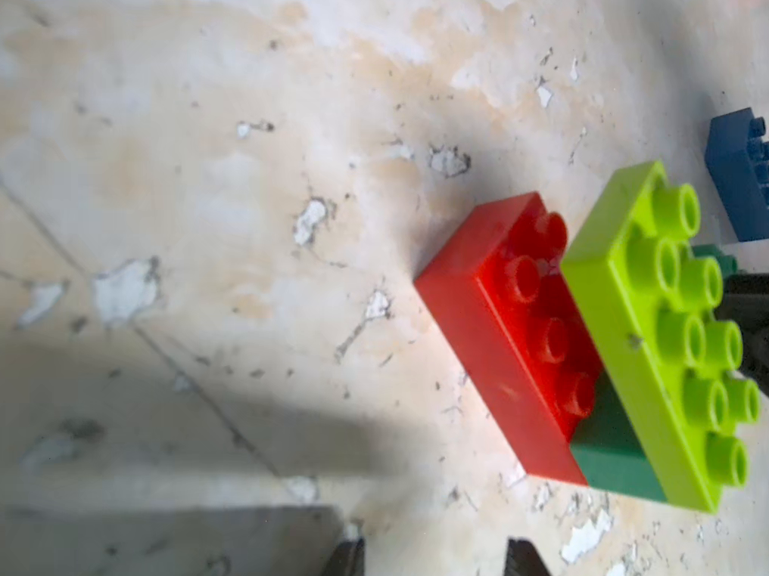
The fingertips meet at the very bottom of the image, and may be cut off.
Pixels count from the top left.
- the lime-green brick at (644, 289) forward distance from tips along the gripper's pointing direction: 1.4 cm
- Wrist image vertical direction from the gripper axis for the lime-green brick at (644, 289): Up
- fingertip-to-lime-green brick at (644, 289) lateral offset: 3.5 cm right
